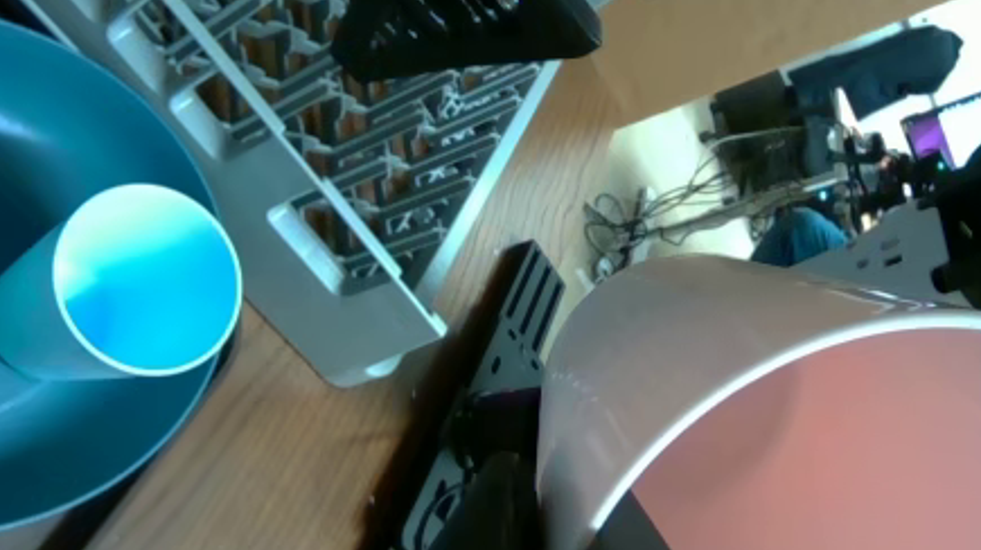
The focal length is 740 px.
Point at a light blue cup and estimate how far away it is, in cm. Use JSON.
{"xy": [113, 305], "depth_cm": 32.9}
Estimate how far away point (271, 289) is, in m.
0.41
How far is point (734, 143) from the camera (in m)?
3.59
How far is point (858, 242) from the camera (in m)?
0.35
